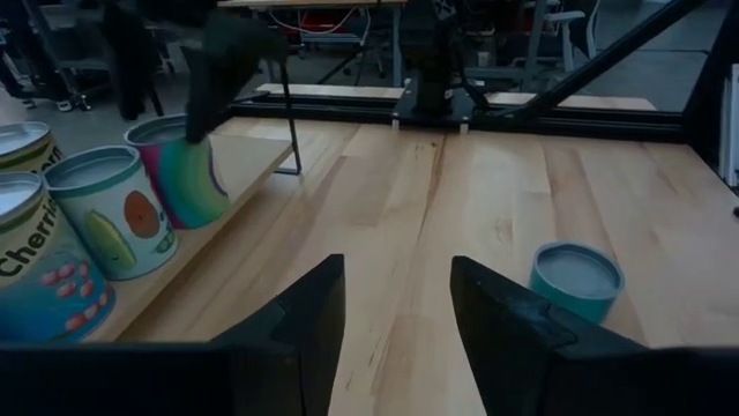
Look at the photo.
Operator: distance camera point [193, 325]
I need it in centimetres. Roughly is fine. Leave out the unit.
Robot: 31
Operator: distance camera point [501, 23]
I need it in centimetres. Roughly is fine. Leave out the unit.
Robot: 302
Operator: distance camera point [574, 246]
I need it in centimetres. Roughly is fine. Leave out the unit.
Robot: 32
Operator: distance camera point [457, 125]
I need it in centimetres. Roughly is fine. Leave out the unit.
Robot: 59
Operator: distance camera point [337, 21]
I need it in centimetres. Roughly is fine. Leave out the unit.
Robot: 330
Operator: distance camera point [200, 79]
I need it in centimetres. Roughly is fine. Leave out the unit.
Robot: 27
